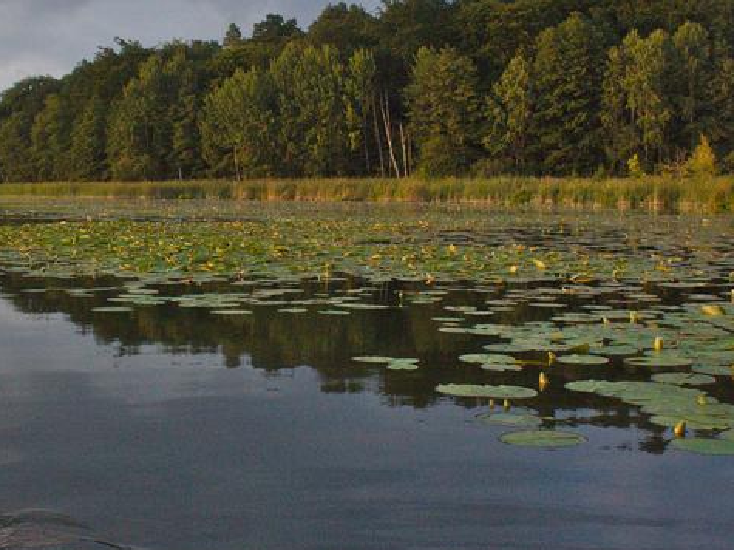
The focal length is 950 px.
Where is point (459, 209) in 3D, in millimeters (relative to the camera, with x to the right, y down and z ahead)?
(2692, -1949, 28226)

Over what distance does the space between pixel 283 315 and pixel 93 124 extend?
67732mm

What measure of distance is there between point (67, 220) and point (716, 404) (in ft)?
63.0

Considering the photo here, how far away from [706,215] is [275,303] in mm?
17675

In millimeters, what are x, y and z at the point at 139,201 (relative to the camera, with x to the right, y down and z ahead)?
(-9738, -3134, 39817)

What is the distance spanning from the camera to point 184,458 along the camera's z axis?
3.98m

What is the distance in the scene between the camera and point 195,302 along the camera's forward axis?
26.0 feet

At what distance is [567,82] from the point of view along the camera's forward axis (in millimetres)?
48810

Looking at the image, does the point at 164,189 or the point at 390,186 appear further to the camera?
the point at 164,189

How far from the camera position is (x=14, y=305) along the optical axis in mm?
8112

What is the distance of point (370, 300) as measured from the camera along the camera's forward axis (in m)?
8.23

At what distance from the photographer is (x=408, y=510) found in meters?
3.46

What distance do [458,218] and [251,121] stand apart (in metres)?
37.2

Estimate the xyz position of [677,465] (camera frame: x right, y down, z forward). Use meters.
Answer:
(1.23, 0.75, 3.99)

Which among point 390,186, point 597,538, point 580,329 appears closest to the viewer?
point 597,538

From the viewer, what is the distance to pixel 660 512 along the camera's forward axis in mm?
3498

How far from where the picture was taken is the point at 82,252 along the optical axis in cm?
1258

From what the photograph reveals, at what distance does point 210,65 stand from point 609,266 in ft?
207

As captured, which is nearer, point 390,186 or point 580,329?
point 580,329

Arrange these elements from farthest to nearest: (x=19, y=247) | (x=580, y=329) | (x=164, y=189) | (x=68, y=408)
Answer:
(x=164, y=189)
(x=19, y=247)
(x=580, y=329)
(x=68, y=408)

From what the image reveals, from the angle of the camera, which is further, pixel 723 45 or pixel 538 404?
pixel 723 45

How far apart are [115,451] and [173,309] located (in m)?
3.71

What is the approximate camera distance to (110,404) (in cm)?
482
